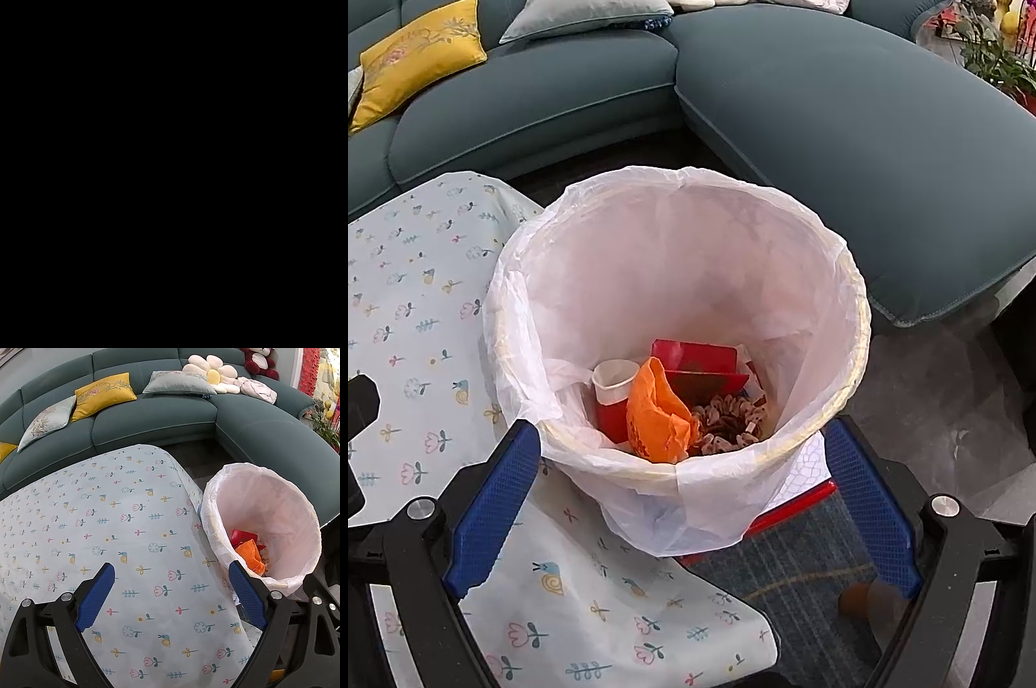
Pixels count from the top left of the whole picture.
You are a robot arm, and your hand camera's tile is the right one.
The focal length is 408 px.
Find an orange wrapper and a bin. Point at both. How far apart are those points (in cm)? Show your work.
Orange wrapper: pixel (657, 414), depth: about 27.5 cm
Bin: pixel (682, 335), depth: about 44.4 cm
Gap across the image: about 5.0 cm
Depth gap = 44.4 - 27.5 = 16.9 cm
Straight-line distance = sqrt(gap across the image^2 + depth gap^2) = sqrt(5.0^2 + 16.9^2) = 17.6 cm
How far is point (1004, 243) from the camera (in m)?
0.425
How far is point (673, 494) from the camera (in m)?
0.186
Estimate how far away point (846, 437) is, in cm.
9.9
